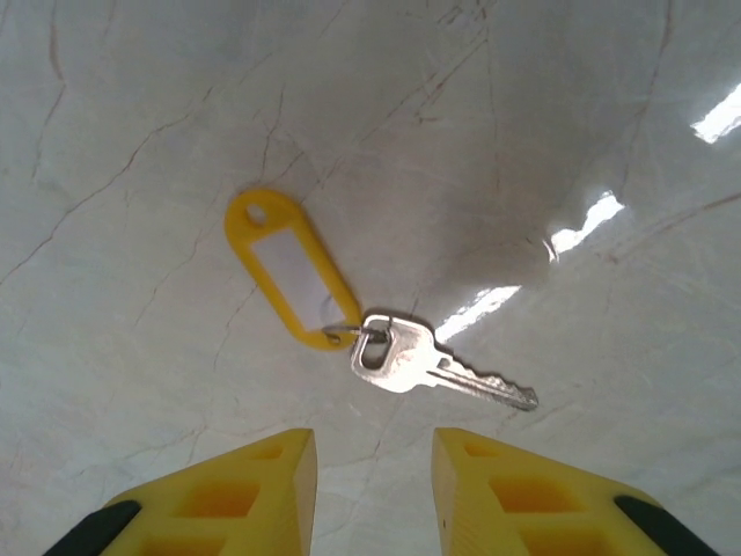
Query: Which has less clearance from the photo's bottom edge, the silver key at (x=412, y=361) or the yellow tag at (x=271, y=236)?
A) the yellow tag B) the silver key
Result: B) the silver key
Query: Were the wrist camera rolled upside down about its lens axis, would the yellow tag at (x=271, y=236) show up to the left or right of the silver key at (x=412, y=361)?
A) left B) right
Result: B) right
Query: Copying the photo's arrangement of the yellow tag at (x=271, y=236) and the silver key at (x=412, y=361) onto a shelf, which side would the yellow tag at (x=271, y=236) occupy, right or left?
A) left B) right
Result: A) left
